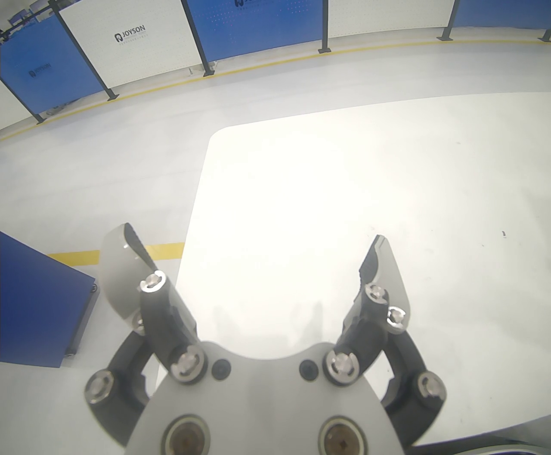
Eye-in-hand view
- How far is pixel x=418, y=180 away from pixel x=215, y=144 in millimeters? Reply in plain English.
- Measured point to point, pixel x=418, y=180 and pixel x=215, y=144 are 437 millimeters apart.
- Compute the depth of pixel x=231, y=404 in camera coordinates. In millimeters, please. Reply in plain English.
- From where the picture was taken, pixel x=231, y=404 is about 50 millimeters away.
- how far away is pixel x=338, y=29 from the camera in this shot
In millimeters, please. Reply in plain English.
- From where the picture was taken, pixel x=338, y=29 is about 2321 millimeters away.
- Which is further into the scene, pixel x=409, y=51 or pixel x=215, y=144? Reply in plain English.
- Between pixel x=409, y=51 and pixel x=215, y=144, the greater distance from the camera belongs to pixel x=409, y=51.
